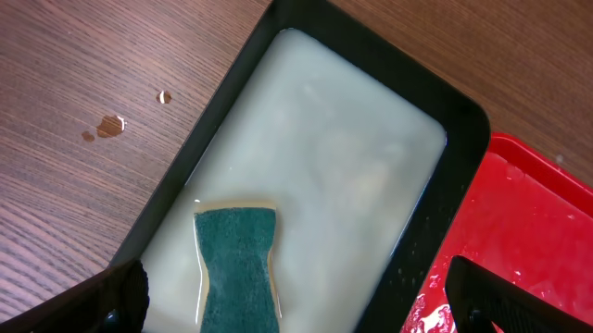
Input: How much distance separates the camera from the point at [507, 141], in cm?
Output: 25.5
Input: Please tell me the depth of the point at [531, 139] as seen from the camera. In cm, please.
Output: 27.9
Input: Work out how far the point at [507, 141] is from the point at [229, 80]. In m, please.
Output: 0.234
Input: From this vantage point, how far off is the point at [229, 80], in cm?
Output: 19.6
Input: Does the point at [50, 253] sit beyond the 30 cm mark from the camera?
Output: no
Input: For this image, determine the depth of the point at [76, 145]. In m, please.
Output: 0.209
